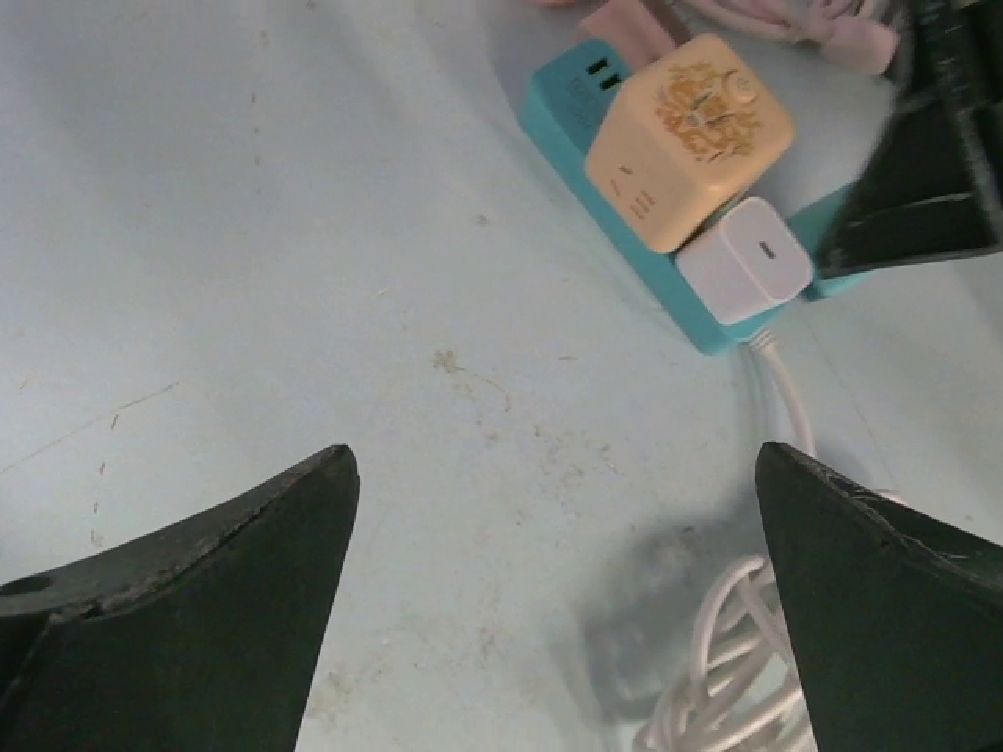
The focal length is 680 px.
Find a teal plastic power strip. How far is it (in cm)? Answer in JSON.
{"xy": [574, 85], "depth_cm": 31.2}
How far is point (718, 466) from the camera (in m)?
0.326
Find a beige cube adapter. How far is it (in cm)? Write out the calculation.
Location: (693, 133)
Opposite edges: (608, 202), (754, 76)
Span in pixels = sqrt((754 - 608)^2 + (202 - 76)^2) = 193 px
True span: about 7.5 cm
Distance from the camera = focal length * true span / span in pixels = 680 * 7.5 / 193 = 26.4 cm
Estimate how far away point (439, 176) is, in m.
0.323
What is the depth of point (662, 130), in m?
0.247
